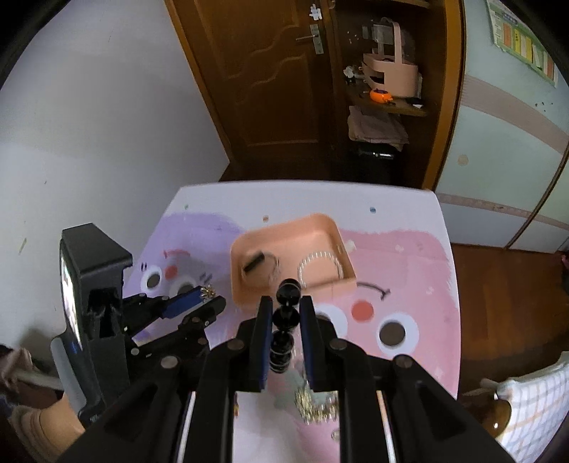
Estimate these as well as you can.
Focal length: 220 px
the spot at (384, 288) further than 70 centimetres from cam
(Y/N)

N

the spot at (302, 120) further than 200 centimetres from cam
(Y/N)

N

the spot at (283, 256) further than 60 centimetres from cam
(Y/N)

N

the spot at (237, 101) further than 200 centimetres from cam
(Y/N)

N

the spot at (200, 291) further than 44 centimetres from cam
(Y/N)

N

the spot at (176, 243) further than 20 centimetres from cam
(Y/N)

Y

